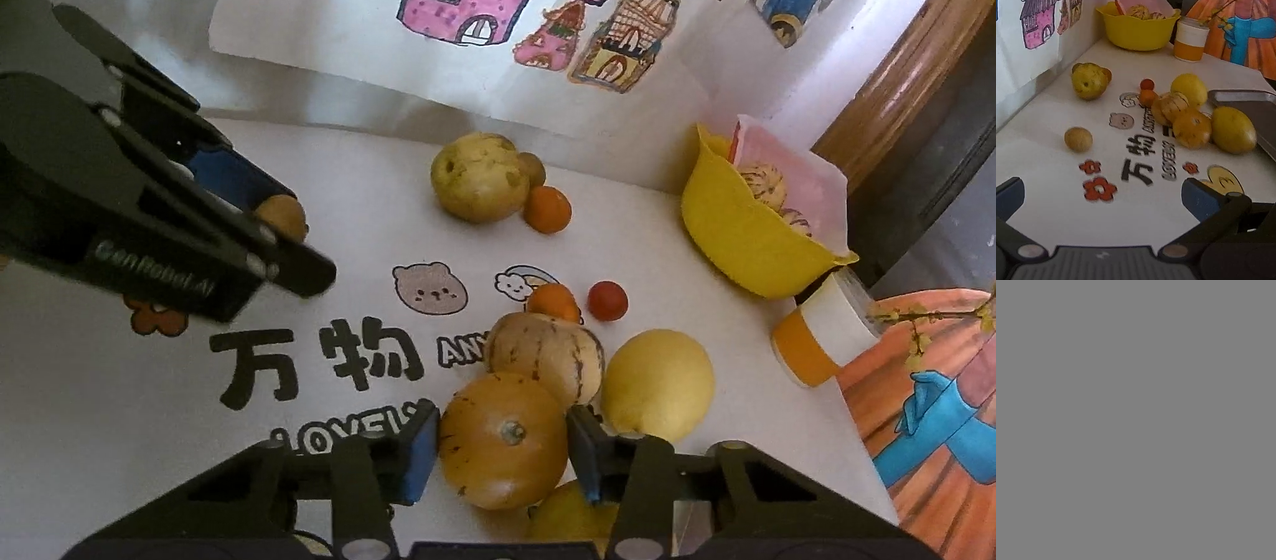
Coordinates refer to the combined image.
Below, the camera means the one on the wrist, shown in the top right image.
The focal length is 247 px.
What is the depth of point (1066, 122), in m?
0.309
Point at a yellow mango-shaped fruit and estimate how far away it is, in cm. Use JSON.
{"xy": [1233, 134], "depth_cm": 26.2}
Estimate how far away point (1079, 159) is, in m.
0.253
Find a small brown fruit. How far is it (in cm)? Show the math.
Position in the image: (1078, 139)
Endpoints: (1064, 140), (1092, 140)
Span in pixels = 1092 - 1064 = 28 px
Real span ≈ 3.0 cm
Depth = focal length · real span / span in pixels = 247 · 3.0 / 28 = 26.5 cm
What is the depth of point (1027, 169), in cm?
23.0
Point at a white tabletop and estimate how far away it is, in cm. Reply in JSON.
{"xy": [1035, 155], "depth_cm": 24.9}
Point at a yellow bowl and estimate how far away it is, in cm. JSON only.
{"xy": [1137, 32], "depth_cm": 54.2}
